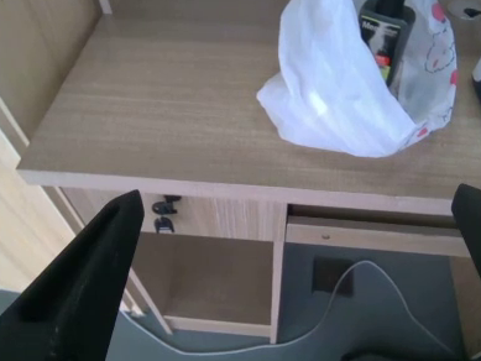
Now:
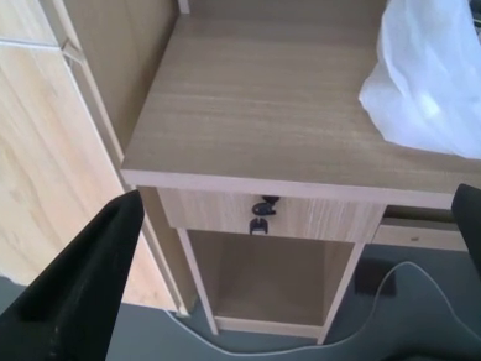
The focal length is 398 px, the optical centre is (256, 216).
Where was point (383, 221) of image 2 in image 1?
[290, 220]
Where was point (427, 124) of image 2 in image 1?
[317, 122]
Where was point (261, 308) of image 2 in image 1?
[210, 307]
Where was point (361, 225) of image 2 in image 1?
[269, 224]
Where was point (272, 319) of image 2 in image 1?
[220, 318]
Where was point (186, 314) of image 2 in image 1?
[141, 314]
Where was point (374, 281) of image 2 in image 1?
[330, 280]
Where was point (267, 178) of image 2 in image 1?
[161, 178]
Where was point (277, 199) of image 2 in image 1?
[179, 198]
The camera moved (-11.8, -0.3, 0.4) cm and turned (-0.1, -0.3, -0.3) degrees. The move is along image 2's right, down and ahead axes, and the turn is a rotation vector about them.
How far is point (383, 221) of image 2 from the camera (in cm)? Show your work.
In image 1: (290, 220)
Lens distortion: small
Without the rotation = (290, 220) rotated by (0.1, 0.3, 0.3) degrees = (292, 219)
Parallax in x = 292 − 383 = -91 px
Pixels from centre = 292 − 256 = 36 px
Depth = (focal length × move right − pixels from centre × move ahead) / parallax = (398 × (-11.8) − 36 × 0.4) / (-91) = (-4696.4 − 14.4) / (-91) = -4710.8 / (-91) = 51.8 cm
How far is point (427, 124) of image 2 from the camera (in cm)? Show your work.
In image 1: (317, 122)
Lens distortion: small
Without the rotation = (317, 122) rotated by (0.1, 0.3, 0.3) degrees = (320, 122)
Parallax in x = 320 − 427 = -107 px
Pixels from centre = 320 − 256 = 64 px
Depth = (focal length × move right − pixels from centre × move ahead) / parallax = (398 × (-11.8) − 64 × 0.4) / (-107) = (-4696.4 − 25.6) / (-107) = -4722 / (-107) = 44.1 cm
